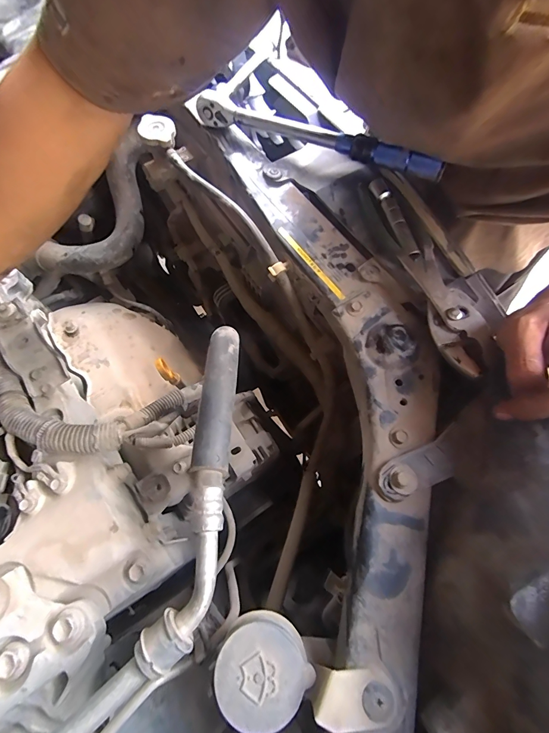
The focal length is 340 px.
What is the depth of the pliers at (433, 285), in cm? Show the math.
Edge pixels: (370, 183), (481, 373)
Real size parallel to the image plane: about 20.9 cm
Apparent size = sqrt((481 - 370)^2 + (373 - 183)^2) = 220 px
Depth = focal length * real size / apparent size = 340 * 20.9 / 220 = 32.3 cm
